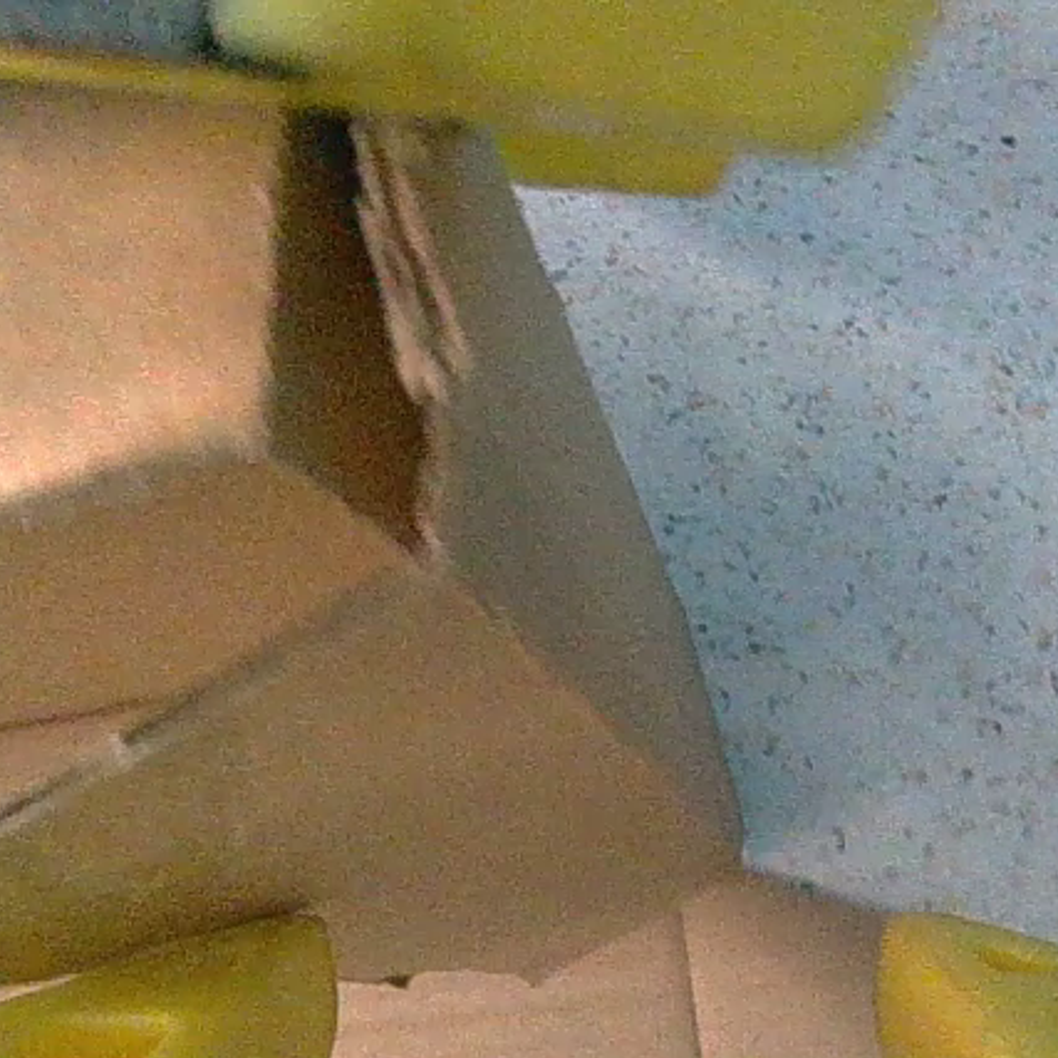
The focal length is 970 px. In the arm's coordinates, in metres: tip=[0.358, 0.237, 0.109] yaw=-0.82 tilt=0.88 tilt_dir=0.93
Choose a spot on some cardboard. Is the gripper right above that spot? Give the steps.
Cardboard: at (697, 1054)
Going straight down, the gripper lands at: (712, 988)
Gap right in the picture ≈ -0.003 m
Gap up in the picture ≈ -0.011 m
Picture right, in the arm's axes = (cos(yaw), sin(yaw)) = (cos(-0.82), sin(-0.82)) = (0.682, -0.731)
Picture up, in the arm's axes = (-sin(yaw), cos(yaw)) = (0.731, 0.682)
Move = gap right × picture right + gap up × picture up = -0.003 × (0.682, -0.731) + (-0.011) × (0.731, 0.682) = (-0.010, -0.005) m
Goal = tip + move = (0.358, 0.237) + (-0.010, -0.005) = (0.348, 0.232) m
Distance to move = √((-0.010)² + (-0.005)²) = 0.011 m
Lined up (within 0.02 m)? 0.011 < 0.02, so yes
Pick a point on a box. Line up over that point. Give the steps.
Box: at (102, 358)
Going straight down, the gripper lands at: (712, 988)
Gap right in the picture ≈ -0.012 m
Gap up in the picture ≈ 0.026 m
Picture right, in the arm's axes = (cos(yaw), sin(yaw)) = (cos(-0.82), sin(-0.82)) = (0.682, -0.731)
Picture up, in the arm's axes = (-sin(yaw), cos(yaw)) = (0.731, 0.682)
Move = gap right × picture right + gap up × picture up = -0.012 × (0.682, -0.731) + 0.026 × (0.731, 0.682) = (0.011, 0.027) m
Goal = tip + move = (0.358, 0.237) + (0.011, 0.027) = (0.369, 0.264) m
Distance to move = √(0.011² + 0.027²) = 0.029 m
Lined up already (within 0.02 m)? 0.029 ≥ 0.02, so no
